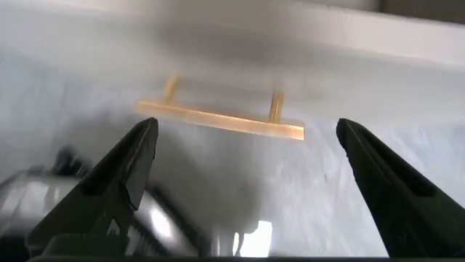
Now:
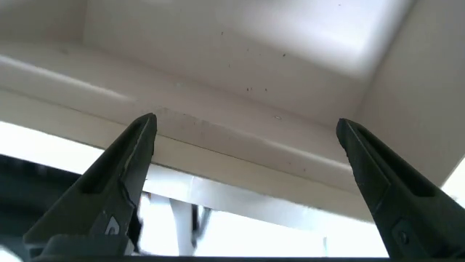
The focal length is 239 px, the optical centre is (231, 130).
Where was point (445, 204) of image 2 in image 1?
on the gripper
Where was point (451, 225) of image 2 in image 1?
on the gripper
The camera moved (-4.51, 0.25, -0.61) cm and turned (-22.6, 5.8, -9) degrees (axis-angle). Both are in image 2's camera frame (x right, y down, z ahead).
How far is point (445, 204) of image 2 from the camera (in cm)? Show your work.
Match in image 1: it moves with the camera, so can't triangulate
Estimated depth ≈ 7.2 cm
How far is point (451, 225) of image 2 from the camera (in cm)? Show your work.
Match in image 1: it moves with the camera, so can't triangulate
Estimated depth ≈ 6.7 cm
